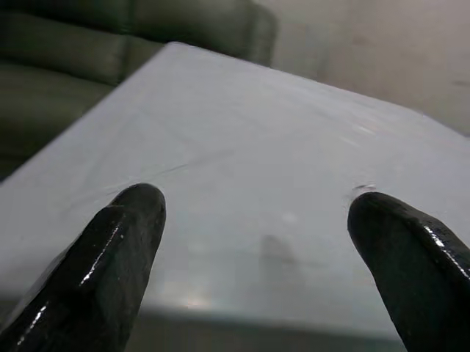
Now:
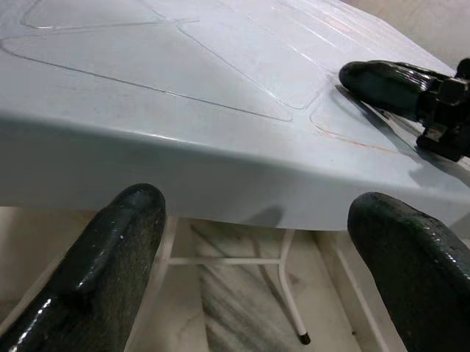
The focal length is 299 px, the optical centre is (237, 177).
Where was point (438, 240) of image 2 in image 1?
on the gripper
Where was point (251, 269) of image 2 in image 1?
out of view
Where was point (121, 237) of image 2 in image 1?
on the gripper
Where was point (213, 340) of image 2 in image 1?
out of view
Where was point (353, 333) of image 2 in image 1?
out of view
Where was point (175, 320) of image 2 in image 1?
out of view
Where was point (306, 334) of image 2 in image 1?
out of view
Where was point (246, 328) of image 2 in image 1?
out of view
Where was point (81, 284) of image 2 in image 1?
on the gripper
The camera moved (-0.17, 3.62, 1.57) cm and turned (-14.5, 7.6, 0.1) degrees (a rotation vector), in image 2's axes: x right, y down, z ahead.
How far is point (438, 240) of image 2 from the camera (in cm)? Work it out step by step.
In image 1: it moves with the camera, so can't triangulate
Depth ~ 6.7 cm
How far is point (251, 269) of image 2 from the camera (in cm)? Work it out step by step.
In image 1: out of view, so can't triangulate
Depth ~ 95.8 cm
